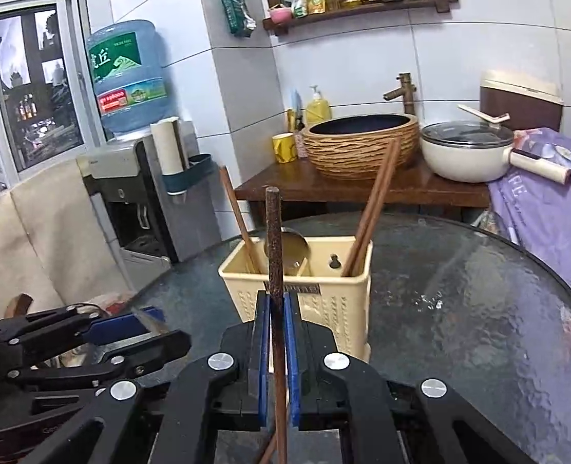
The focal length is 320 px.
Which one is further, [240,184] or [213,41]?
[240,184]

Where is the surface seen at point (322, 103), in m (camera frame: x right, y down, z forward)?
(0.147, -0.503, 1.167)

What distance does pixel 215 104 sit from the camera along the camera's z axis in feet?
3.227

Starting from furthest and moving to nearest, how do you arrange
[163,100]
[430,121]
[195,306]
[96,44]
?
1. [430,121]
2. [163,100]
3. [96,44]
4. [195,306]

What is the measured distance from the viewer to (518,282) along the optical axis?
15.45 inches

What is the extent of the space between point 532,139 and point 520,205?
0.651 ft

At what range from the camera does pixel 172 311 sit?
507 millimetres

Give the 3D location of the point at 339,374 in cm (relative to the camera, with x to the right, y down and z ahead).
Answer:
(1.4, 3.6, 7.3)

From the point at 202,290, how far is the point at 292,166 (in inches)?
28.13

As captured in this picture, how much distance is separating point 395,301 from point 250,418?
415 mm

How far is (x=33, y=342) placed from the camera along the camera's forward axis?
0.140 metres

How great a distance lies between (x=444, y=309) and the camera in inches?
15.65

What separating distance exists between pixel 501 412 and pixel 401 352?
0.152m

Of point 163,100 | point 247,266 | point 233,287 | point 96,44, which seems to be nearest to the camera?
point 233,287

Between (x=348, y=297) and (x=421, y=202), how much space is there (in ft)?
1.958

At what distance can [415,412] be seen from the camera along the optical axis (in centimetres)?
6.2

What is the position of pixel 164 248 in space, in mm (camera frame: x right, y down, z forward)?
(-413, 58, 1031)

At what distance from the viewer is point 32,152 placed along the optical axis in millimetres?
865

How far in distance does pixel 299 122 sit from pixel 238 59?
34.8cm

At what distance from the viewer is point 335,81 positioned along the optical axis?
1.151 meters

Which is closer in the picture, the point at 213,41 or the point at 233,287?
the point at 233,287

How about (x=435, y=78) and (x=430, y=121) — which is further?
(x=430, y=121)

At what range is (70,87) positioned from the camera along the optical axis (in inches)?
36.08
